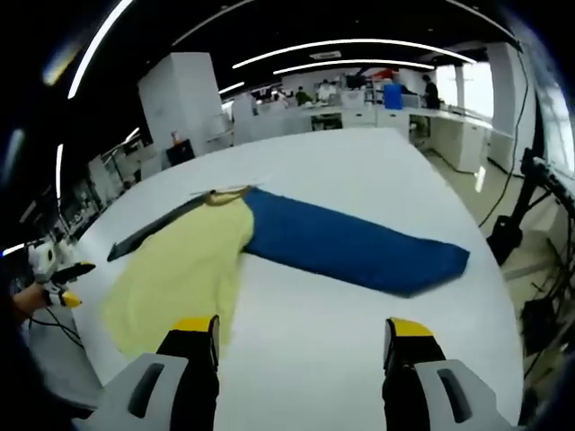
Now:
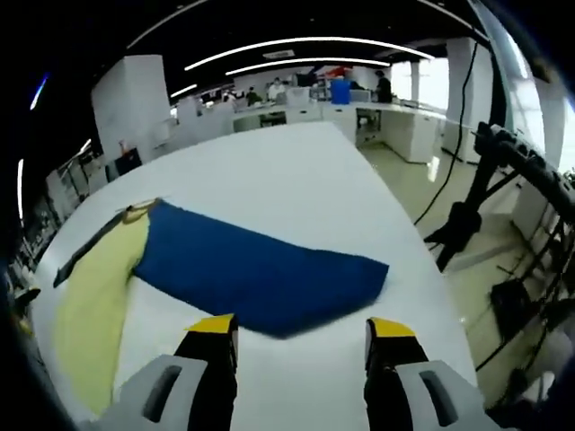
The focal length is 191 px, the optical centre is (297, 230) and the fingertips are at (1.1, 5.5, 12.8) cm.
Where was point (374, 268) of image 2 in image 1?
[458, 255]
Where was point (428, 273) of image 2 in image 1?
[491, 264]
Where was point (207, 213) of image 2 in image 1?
[307, 200]
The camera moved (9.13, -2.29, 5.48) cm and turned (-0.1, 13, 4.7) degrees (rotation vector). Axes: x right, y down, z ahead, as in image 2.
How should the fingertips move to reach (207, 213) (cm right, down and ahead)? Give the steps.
Same point in image 1: (307, 200)
Lens distortion: too large to triangulate
Depth by eye ≈ 29.5 cm
Right of the camera ≈ -15.0 cm
Down from the camera ≈ -3.0 cm
From the fingertips = (right, down, depth) − fingertips = (-15.0, -3.0, 29.5) − (1.1, 5.5, 12.8) = (-16.1, -8.5, 16.7) cm
Is that point where the fingertips would close? no
